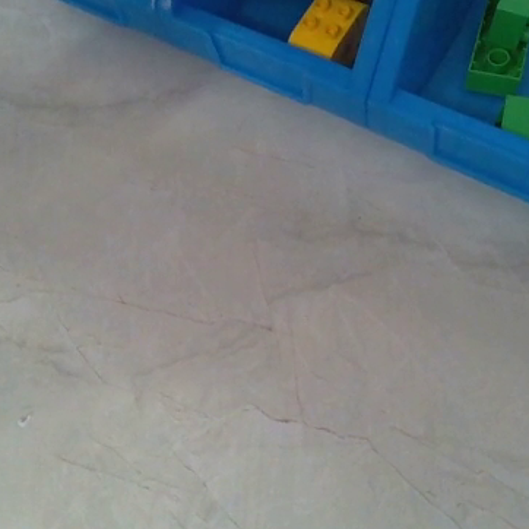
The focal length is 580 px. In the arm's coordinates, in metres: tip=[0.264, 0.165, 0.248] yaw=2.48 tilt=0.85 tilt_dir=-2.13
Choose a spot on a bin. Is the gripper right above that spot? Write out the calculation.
Bin: pixel (281, 62)
Spot straight below the gripper: (320, 488)
Gap right in the image ≈ -0.010 m
Gap up in the image ≈ 0.236 m
Image right, in the arm's axes = (cos(yaw), sin(yaw)) = (cos(2.48), sin(2.48)) = (-0.789, 0.614)
Image up, in the arm's axes = (-sin(yaw), cos(yaw)) = (-0.614, -0.789)
Move = gap right × image right + gap up × image up = -0.010 × (-0.789, 0.614) + 0.236 × (-0.614, -0.789) = (-0.137, -0.192) m
Goal = tip + move = (0.264, 0.165) + (-0.137, -0.192) = (0.127, -0.027) m
Distance to move = √((-0.137)² + (-0.192)²) = 0.236 m
Lined up (within 0.02 m)? 0.236 ≥ 0.02, so no
